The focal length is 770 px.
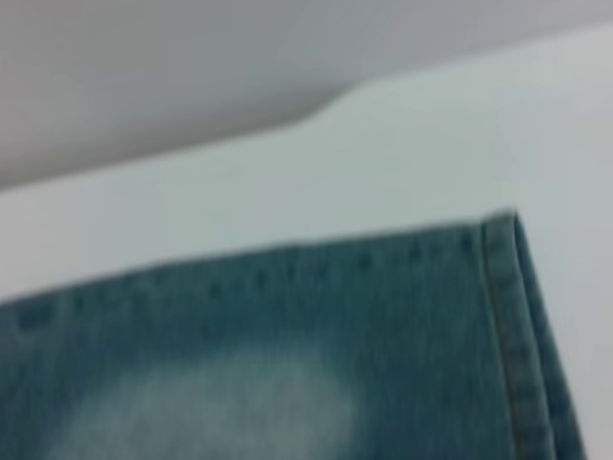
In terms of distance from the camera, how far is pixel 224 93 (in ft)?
1.732

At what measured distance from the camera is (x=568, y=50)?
0.457 metres

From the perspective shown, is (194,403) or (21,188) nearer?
(194,403)

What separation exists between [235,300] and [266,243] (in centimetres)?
4.1

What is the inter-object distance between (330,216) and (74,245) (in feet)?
0.620

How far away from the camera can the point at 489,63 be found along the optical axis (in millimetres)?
478

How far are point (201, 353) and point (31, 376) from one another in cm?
11.3

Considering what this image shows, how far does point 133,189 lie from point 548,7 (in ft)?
0.979

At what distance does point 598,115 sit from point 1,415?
1.245 feet

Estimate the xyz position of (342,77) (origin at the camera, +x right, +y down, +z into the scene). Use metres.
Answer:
(0.024, -0.101, 0.506)

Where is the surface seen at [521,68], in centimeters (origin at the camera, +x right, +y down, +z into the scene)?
(13.1, -9.8, 46.4)

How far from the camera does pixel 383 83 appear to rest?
50.7cm

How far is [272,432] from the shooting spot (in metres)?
0.385

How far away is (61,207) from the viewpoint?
566 mm

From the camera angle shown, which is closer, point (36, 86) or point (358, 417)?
point (358, 417)

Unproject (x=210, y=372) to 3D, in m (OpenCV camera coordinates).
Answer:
(-0.052, 0.077, 0.423)

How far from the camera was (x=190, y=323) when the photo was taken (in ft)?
1.475

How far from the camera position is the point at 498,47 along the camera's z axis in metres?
0.478

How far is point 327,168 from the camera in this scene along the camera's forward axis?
1.582 ft

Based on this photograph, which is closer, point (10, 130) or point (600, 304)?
point (600, 304)

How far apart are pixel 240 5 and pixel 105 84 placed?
0.412 feet
